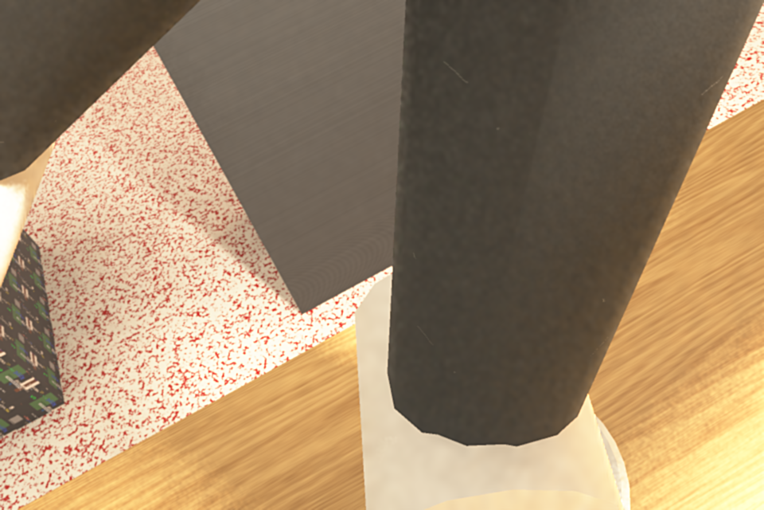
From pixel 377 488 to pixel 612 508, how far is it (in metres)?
0.093

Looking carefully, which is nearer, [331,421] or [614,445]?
[614,445]

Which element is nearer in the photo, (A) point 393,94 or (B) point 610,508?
(B) point 610,508

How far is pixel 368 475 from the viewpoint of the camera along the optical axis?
29.9 cm

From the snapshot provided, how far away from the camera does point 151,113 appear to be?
6.463ft

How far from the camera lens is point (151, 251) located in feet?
5.206

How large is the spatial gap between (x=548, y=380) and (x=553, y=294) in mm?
47

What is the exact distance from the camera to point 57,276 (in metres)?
1.608

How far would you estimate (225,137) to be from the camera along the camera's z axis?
1.043m

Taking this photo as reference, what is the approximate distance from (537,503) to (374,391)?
8.6 centimetres

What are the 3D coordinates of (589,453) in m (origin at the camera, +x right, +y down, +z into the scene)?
(0.082, 0.079, 0.279)

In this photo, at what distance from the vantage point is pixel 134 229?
165.1 centimetres

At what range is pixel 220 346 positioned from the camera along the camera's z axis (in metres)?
1.356

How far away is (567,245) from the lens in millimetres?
185

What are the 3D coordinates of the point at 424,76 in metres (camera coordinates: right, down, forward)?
(0.011, -0.044, 0.174)

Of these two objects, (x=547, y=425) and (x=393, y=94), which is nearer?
(x=547, y=425)

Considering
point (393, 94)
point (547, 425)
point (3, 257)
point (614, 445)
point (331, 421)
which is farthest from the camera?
point (393, 94)

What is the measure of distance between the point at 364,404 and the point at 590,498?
4.15 inches

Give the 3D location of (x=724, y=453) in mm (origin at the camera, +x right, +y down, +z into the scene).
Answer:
(196, 114, 402)

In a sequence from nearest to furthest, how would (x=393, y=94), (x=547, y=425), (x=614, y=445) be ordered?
(x=547, y=425)
(x=614, y=445)
(x=393, y=94)

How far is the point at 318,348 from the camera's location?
520 mm

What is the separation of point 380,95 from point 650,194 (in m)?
0.970

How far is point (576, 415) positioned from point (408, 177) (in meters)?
0.140
